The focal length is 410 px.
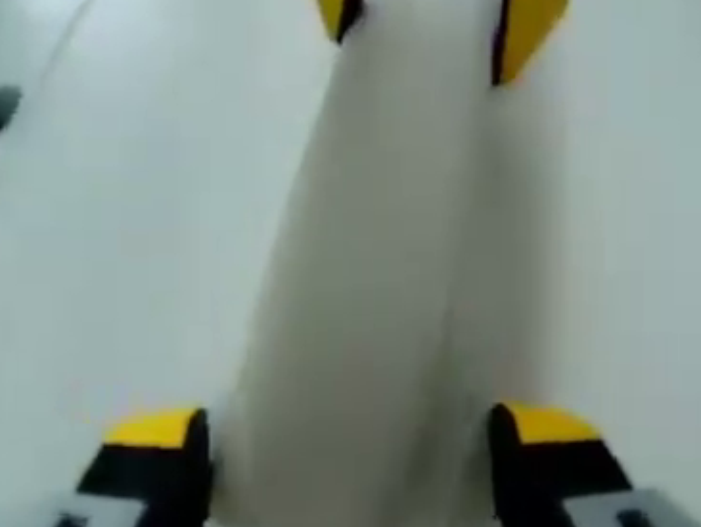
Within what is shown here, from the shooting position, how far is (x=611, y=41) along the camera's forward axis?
0.504 ft

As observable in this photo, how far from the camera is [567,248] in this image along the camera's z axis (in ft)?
0.429

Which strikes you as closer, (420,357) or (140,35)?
(420,357)

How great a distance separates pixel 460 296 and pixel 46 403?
0.182 m

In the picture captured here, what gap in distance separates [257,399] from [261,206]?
0.070 m

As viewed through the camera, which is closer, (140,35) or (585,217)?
(585,217)

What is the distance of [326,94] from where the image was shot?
153 mm

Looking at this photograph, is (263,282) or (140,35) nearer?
(263,282)

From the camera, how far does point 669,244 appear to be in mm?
127

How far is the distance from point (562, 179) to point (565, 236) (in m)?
0.024

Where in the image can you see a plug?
[2, 108]

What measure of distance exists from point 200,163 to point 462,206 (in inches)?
4.17

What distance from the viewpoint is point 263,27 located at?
0.567 feet

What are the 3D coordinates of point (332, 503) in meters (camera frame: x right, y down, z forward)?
(-0.006, 0.076, 0.111)

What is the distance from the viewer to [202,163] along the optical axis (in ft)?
0.507

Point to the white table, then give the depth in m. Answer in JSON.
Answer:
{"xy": [113, 163], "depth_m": 0.161}

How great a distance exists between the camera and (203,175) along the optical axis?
15.3cm

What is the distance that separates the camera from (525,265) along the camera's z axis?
13.1 centimetres

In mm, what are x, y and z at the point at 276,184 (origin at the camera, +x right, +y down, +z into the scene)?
(-28, -30, 148)
